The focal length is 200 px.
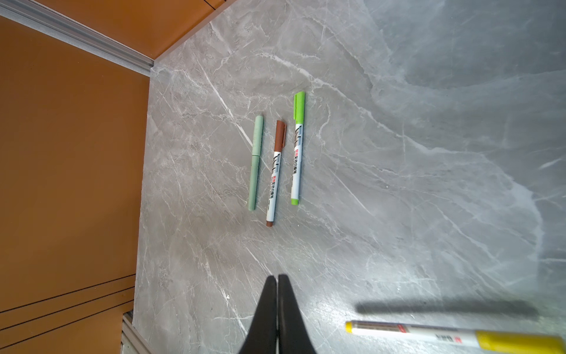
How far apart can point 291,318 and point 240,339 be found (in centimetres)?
31.8

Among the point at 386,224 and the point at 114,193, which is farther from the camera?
the point at 114,193

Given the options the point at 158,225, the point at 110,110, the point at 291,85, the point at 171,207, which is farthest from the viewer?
the point at 110,110

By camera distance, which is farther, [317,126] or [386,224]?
[317,126]

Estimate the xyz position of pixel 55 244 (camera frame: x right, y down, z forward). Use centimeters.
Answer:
(-54.7, 16.6, 49.0)

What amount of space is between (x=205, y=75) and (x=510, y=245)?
49.7 cm

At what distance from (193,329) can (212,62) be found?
500 mm

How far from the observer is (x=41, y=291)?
18.72 inches

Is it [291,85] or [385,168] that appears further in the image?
[291,85]

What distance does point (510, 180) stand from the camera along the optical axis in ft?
0.507

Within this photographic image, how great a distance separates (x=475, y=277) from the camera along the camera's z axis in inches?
6.38

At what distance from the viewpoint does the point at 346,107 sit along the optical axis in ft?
0.778

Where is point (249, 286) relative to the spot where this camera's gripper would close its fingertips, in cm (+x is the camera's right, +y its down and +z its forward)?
(-4.3, 11.3, 21.2)

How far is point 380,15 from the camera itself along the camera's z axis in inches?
8.74

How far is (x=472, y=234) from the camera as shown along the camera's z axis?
0.165 metres

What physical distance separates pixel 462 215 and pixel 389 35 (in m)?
0.182

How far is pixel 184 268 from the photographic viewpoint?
1.377ft

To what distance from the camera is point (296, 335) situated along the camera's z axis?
0.061 m

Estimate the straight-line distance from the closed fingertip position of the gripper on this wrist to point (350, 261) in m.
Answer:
0.155

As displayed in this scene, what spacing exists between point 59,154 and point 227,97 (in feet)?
1.550

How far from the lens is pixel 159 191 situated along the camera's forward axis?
515 millimetres

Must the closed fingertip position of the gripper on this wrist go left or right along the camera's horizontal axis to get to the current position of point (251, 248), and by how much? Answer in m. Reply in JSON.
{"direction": "left", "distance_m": 0.040}

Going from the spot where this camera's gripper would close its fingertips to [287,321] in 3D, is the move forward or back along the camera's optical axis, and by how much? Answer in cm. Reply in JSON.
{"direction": "back", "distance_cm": 2.9}

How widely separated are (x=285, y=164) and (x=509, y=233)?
0.720 ft

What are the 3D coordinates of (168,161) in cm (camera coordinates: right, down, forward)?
(-27.2, -2.5, 49.8)

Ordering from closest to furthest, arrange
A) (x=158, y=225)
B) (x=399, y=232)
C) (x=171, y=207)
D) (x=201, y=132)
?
(x=399, y=232) < (x=201, y=132) < (x=171, y=207) < (x=158, y=225)

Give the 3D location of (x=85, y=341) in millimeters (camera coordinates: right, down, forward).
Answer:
(-517, 426, 537)
